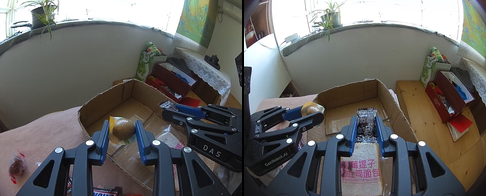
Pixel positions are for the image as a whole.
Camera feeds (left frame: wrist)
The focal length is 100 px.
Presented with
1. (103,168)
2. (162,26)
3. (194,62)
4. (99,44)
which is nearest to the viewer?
(103,168)

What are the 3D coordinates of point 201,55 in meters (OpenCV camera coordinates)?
(1.133, -0.592, 1.058)

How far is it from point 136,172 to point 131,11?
1.686 metres

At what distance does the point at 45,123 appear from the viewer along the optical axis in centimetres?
19.1

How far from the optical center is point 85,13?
0.837m

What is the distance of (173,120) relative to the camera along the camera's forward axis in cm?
12.4

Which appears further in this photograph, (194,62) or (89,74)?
(194,62)

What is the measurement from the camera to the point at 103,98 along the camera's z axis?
21.1 cm

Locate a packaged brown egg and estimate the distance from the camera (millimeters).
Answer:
(123, 130), 104 millimeters

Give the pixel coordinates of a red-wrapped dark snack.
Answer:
(16, 167)

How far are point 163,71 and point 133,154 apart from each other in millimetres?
650

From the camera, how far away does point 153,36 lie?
677 mm

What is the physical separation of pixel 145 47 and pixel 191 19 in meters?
0.720

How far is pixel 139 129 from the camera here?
0.332 ft

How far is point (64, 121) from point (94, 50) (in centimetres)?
46.8

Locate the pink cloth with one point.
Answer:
(39, 129)

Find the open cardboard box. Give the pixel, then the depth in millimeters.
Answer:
(107,100), 225 millimeters

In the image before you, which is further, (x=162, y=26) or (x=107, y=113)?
(x=162, y=26)

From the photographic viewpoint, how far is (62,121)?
0.682 ft

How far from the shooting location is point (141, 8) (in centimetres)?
112.8

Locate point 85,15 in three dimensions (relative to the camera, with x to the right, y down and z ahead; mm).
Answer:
(-413, -930, 849)
